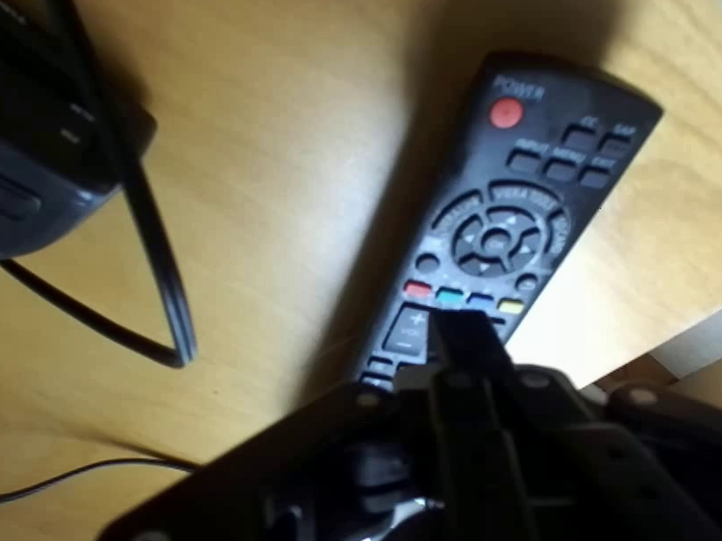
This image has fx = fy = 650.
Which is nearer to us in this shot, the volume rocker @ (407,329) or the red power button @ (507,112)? red power button
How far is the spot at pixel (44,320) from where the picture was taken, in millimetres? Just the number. 232
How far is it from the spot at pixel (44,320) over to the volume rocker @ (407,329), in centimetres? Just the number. 13.2
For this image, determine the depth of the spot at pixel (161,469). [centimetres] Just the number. 30.0
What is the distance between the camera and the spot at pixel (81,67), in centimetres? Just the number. 11.1
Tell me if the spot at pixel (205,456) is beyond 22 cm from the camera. Yes
